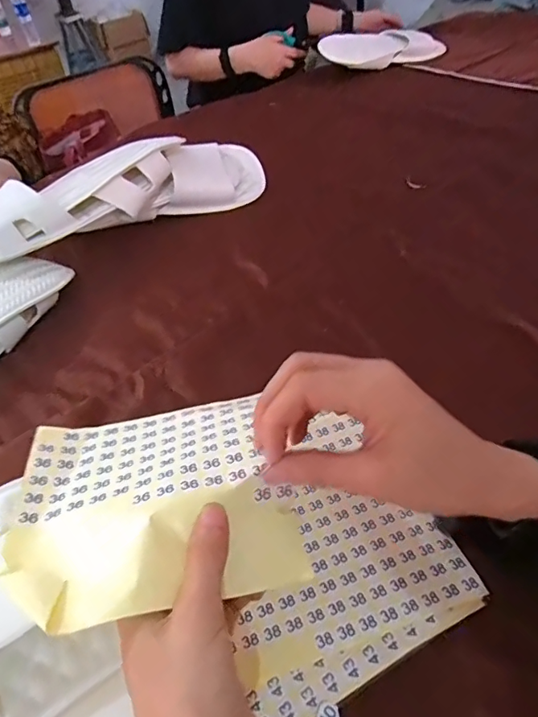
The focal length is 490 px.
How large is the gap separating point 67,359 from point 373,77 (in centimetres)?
94.3

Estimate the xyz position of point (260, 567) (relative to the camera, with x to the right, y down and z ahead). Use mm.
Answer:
(-5, 114, 268)

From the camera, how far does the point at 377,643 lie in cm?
29.0

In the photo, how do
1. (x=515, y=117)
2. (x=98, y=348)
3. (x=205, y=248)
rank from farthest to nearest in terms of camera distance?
1. (x=515, y=117)
2. (x=205, y=248)
3. (x=98, y=348)

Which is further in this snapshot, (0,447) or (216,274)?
(216,274)

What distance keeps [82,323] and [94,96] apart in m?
1.043

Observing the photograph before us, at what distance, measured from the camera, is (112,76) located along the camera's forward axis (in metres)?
1.311

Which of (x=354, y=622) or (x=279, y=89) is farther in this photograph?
(x=279, y=89)

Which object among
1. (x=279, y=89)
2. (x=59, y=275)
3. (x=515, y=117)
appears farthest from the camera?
(x=279, y=89)

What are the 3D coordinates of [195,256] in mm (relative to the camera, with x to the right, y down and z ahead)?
(-93, -129, 618)

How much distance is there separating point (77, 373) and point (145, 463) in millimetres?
216

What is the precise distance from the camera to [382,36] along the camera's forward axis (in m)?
1.022

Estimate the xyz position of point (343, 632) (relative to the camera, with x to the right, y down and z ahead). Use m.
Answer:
(0.045, 0.164, 0.294)

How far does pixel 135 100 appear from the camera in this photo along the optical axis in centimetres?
136.5

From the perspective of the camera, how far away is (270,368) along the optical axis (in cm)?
47.2

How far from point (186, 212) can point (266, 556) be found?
53.5 centimetres

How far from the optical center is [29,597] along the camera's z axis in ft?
0.786

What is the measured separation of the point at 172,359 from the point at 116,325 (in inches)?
3.73

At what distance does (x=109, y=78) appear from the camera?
130.9cm

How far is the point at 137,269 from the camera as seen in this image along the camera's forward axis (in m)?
0.613

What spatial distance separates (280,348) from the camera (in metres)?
0.489

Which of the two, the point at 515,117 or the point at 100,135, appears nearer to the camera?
the point at 515,117

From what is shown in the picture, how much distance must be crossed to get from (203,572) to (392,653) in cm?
13.2
